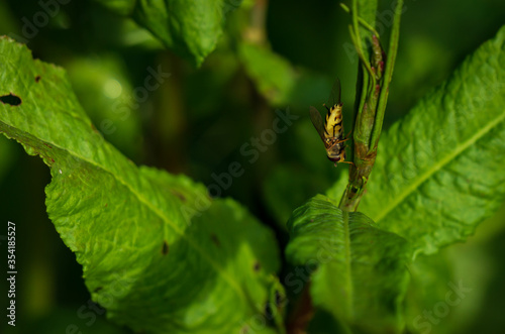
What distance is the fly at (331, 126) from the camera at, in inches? 5.2 inches
